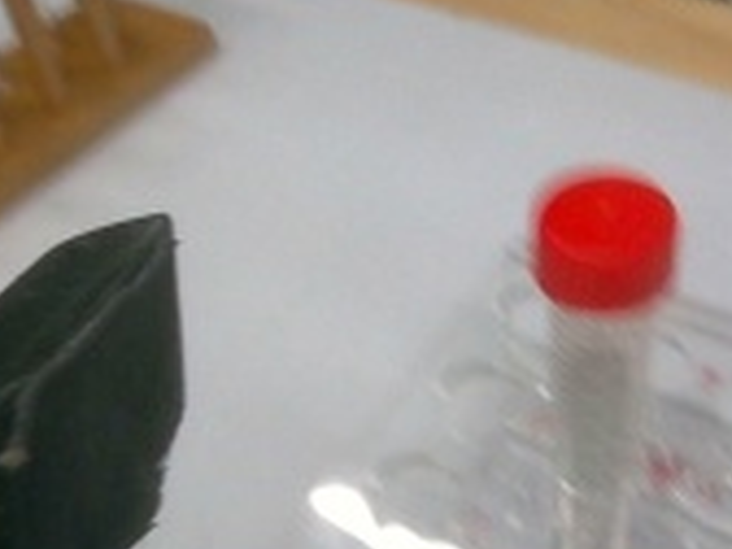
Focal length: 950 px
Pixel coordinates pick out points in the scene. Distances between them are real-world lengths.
The segment joining the point at x=703, y=546 and the point at x=89, y=106 has a length of 28.3 centimetres.
The 3D distance between the point at x=681, y=472 and the point at x=721, y=302 comes to 12.8 centimetres.
From where the picture was taken, the point at x=89, y=106 is about 36.3 centimetres away.
The point at x=681, y=472 is at a depth of 16.7 centimetres.
